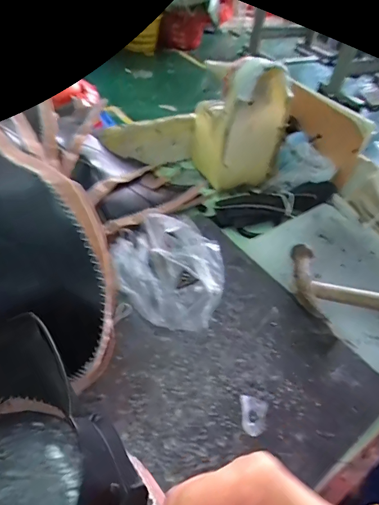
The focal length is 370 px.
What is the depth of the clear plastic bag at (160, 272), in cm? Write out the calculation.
Opposite edges: (167, 215), (167, 328)
Actual span ~ 13.2 cm
Span in the image = 328 - 215 = 113 px
Distance = focal length * actual span / span in the image = 370 * 13.2 / 113 = 43.2 cm
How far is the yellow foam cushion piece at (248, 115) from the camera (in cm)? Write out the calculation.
Opposite edges: (247, 56), (247, 185)
Actual span ~ 21.2 cm
Span in the image = 185 - 56 = 129 px
Distance = focal length * actual span / span in the image = 370 * 21.2 / 129 = 60.8 cm
